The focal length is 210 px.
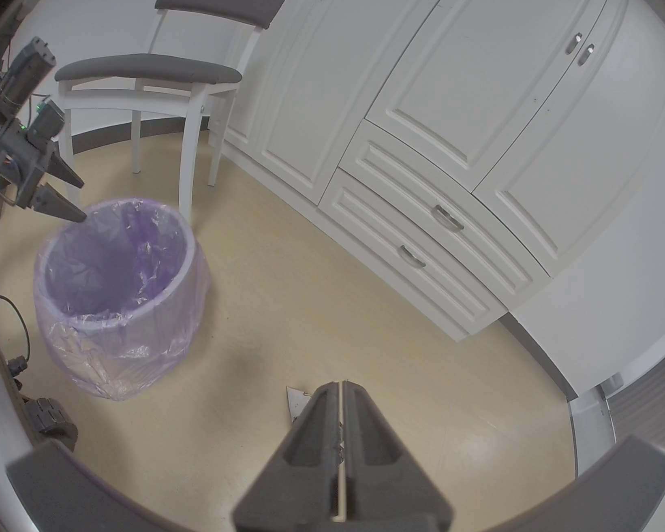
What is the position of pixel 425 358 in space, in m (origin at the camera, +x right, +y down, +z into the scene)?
(0.314, 0.312, 0.635)

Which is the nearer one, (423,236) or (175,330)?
(175,330)

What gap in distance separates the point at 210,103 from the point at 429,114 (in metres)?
1.23

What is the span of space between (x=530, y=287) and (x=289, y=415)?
2.608 ft

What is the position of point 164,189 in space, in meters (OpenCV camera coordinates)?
(-0.608, -0.281, 0.618)

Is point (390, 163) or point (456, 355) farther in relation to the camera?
point (456, 355)

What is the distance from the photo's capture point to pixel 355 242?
81.8 cm

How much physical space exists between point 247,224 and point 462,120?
744mm

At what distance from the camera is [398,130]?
55.3cm

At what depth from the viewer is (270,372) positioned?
16.20 inches

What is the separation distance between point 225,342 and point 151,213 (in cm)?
29.5

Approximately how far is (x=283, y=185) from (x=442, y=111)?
655mm

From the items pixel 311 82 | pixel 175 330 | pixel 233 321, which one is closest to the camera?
pixel 175 330

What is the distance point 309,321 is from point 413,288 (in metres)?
0.44

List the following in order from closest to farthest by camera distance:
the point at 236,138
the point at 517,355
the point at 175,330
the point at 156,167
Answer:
the point at 175,330, the point at 156,167, the point at 236,138, the point at 517,355

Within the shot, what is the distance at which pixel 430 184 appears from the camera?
1.891 feet

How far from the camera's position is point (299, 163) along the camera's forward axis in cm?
76.9

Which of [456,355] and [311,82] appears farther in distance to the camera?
[456,355]

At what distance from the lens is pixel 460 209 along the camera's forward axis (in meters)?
0.56

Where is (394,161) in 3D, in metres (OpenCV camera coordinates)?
(0.191, -0.323, 0.599)

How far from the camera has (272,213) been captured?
0.80 m

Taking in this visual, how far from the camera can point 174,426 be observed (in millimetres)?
256

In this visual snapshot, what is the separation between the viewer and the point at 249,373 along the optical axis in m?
0.39
